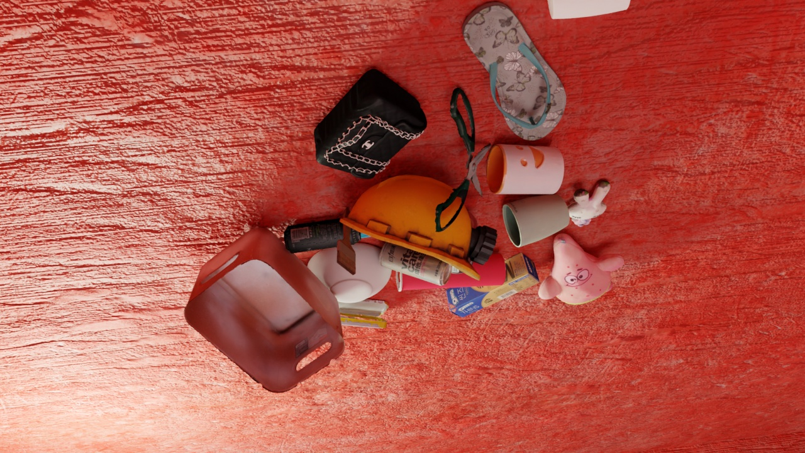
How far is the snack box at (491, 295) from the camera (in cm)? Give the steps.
Opposite edges: (448, 305), (534, 265)
Actual size: about 21.1 cm
Size in the image = sqrt((534 - 448)^2 + (305 - 265)^2) = 95 px
Focal length: about 580 px
Distance from the camera = focal length * actual size / size in the image = 580 * 21.1 / 95 = 128.8 cm
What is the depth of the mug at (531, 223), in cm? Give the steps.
Opposite edges: (505, 228), (567, 206)
Actual size: about 12.4 cm
Size in the image = sqrt((567 - 505)^2 + (228 - 206)^2) = 66 px
Distance from the camera = focal length * actual size / size in the image = 580 * 12.4 / 66 = 109.0 cm
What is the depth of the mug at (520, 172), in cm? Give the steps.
Opposite edges: (486, 167), (564, 169)
Actual size: about 13.0 cm
Size in the image = sqrt((564 - 486)^2 + (169 - 167)^2) = 78 px
Distance from the camera = focal length * actual size / size in the image = 580 * 13.0 / 78 = 96.7 cm
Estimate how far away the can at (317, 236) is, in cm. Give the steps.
Opposite edges: (284, 245), (361, 234)
Actual size: about 14.3 cm
Size in the image = sqrt((361 - 284)^2 + (245 - 234)^2) = 78 px
Distance from the camera = focal length * actual size / size in the image = 580 * 14.3 / 78 = 106.3 cm
